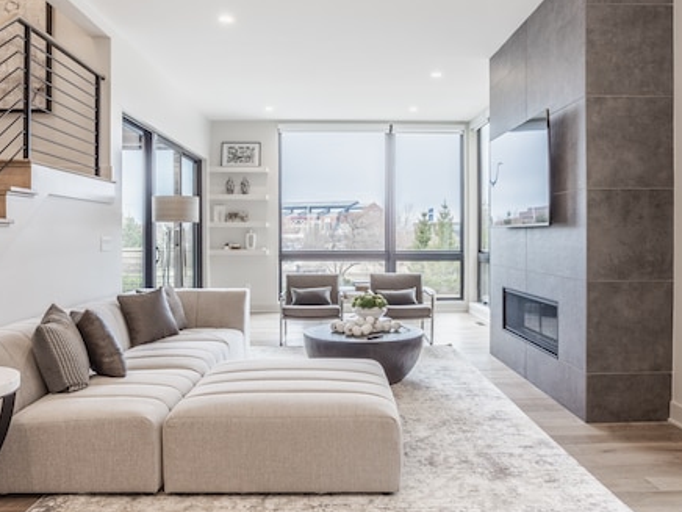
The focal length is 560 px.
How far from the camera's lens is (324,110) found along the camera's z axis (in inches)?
305

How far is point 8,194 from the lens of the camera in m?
3.14

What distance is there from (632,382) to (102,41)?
4.67 meters

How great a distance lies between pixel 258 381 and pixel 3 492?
1209 mm

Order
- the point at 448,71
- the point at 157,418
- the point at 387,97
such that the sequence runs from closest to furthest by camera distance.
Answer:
the point at 157,418, the point at 448,71, the point at 387,97

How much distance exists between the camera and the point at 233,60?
5.47 meters

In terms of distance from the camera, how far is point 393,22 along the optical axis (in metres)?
4.54

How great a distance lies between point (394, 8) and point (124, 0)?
201cm

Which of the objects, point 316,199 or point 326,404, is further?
point 316,199

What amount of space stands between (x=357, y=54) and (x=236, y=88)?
184cm

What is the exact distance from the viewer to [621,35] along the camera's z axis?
3533 mm

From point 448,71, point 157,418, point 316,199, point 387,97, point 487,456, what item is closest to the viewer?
point 157,418

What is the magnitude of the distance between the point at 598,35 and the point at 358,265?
5415mm

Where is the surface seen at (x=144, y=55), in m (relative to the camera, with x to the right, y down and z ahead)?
(-1.87, -1.91, 5.29)

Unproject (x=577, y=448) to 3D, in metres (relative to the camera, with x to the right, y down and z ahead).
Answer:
(1.30, 1.06, 3.14)

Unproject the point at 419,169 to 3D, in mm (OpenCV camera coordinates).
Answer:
(1208, -1321, 8627)

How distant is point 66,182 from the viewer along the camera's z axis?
12.4 feet

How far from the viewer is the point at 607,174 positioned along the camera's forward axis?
3.54 m

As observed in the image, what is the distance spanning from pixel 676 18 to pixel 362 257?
18.2 feet

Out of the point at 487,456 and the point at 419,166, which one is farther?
the point at 419,166

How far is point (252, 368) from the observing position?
122 inches

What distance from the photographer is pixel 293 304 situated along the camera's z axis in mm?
6272

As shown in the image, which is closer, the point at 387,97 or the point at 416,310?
the point at 416,310
